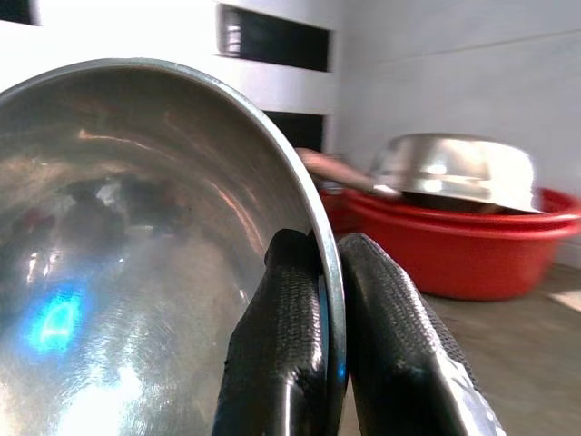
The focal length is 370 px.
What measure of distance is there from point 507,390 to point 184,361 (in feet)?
0.87

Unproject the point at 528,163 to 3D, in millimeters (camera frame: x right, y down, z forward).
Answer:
(278, -60, 431)

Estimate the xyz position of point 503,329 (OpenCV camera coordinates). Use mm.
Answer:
(209, 113, 364)

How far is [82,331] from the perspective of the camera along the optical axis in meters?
0.12

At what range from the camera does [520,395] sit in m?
0.27

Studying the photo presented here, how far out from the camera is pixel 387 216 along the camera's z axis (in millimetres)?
418

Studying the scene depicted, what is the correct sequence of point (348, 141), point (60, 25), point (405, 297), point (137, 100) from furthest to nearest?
point (348, 141) → point (60, 25) → point (137, 100) → point (405, 297)

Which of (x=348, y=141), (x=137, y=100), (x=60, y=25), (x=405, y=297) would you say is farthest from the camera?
(x=348, y=141)

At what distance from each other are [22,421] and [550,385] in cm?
33.5

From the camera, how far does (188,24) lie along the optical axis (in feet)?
2.21

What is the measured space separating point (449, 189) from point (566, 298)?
7.80 inches

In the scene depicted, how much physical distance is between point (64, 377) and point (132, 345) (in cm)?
2.4

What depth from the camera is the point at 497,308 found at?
0.41 meters

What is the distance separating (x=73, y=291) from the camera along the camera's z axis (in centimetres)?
13.0

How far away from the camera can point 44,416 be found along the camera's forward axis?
11.4cm

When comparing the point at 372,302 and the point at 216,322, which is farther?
the point at 216,322

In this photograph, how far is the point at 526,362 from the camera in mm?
310

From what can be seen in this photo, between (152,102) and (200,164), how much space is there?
24 mm

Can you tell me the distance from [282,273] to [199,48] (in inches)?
28.41

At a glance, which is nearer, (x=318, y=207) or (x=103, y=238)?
(x=318, y=207)

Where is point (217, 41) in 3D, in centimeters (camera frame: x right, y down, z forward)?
(-14.3, -33.4, 70.9)

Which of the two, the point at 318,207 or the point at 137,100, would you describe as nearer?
the point at 318,207

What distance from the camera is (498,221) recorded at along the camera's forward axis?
372mm
